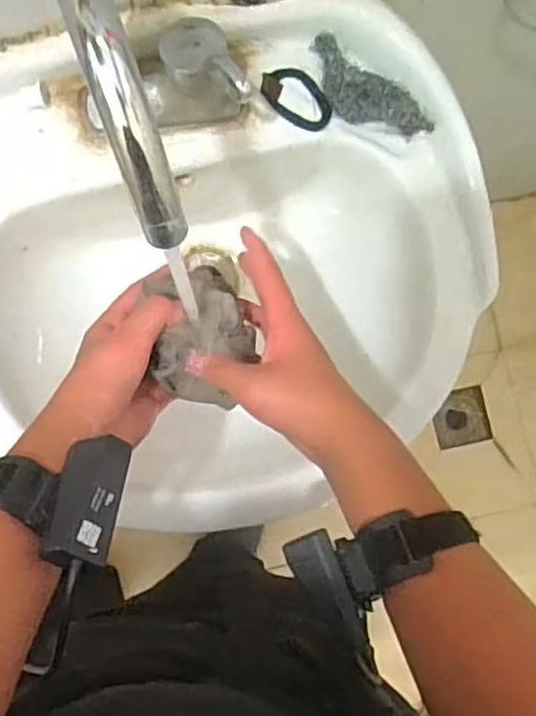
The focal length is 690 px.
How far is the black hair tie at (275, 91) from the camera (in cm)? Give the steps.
Endpoints: (265, 73), (322, 130)
Physical size ≈ 6.6 cm
Size in the image = √((322 - 265)² + (130 - 73)²) = 81 px
Distance = focal length × physical size / size in the image = 690 × 6.6 / 81 = 56.2 cm
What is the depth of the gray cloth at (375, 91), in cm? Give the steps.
Endpoints: (312, 41), (433, 131)
Physical size ≈ 12.1 cm
Size in the image = √((433 - 312)² + (131 - 41)²) = 151 px
Distance = focal length × physical size / size in the image = 690 × 12.1 / 151 = 55.3 cm
